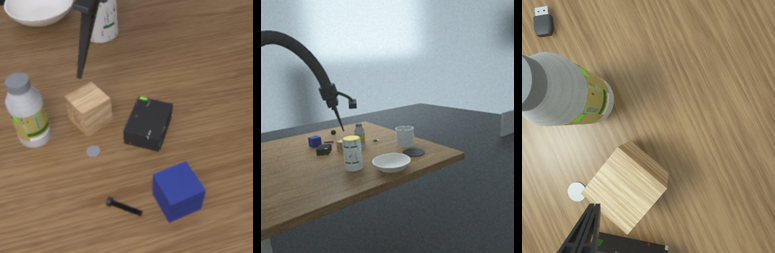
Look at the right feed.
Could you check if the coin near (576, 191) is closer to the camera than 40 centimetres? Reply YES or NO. YES
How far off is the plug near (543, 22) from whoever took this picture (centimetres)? ~20.6 centimetres
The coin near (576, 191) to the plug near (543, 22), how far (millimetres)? ~174 millimetres
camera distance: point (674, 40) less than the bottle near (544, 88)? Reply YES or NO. NO
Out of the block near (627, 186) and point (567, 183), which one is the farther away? Point (567, 183)
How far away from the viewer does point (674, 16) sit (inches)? ~7.9 inches
